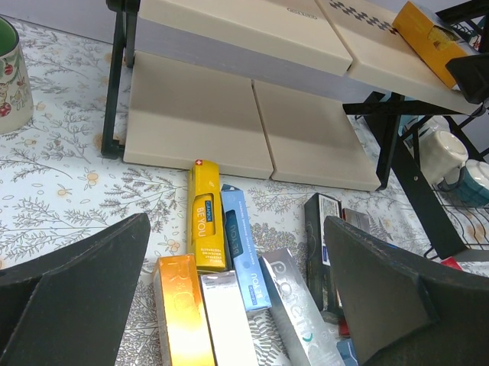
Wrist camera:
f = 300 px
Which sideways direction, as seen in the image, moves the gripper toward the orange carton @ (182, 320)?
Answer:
left
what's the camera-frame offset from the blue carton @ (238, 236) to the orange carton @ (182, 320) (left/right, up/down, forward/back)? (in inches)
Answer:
left by 2 inches, down by 3 inches and back by 3 inches
